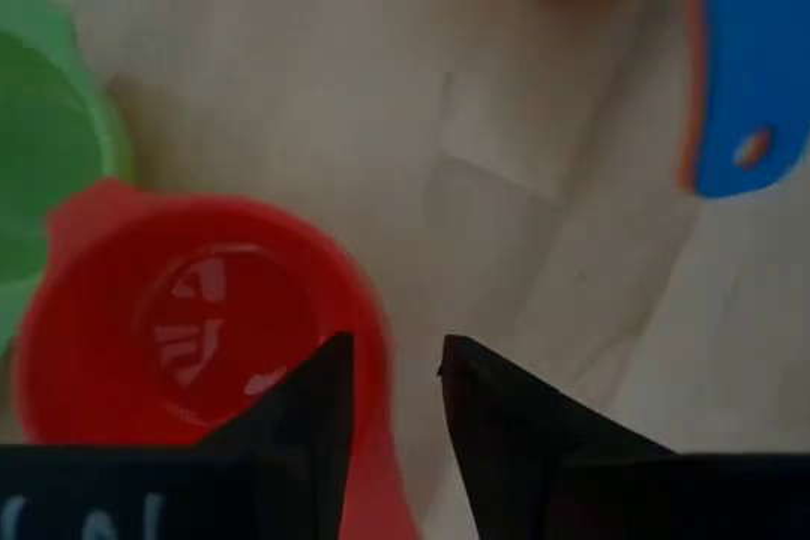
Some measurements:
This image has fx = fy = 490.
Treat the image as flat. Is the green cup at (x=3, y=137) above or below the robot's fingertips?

Above.

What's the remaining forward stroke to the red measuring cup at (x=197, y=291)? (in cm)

About 2.7 centimetres.

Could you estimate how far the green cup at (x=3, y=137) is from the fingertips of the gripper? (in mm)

About 119 millimetres.

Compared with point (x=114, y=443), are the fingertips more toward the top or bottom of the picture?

Top.

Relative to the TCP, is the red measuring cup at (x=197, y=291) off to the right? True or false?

False.

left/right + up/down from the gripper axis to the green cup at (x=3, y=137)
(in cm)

Left 10.4 centimetres, then up 4.6 centimetres.

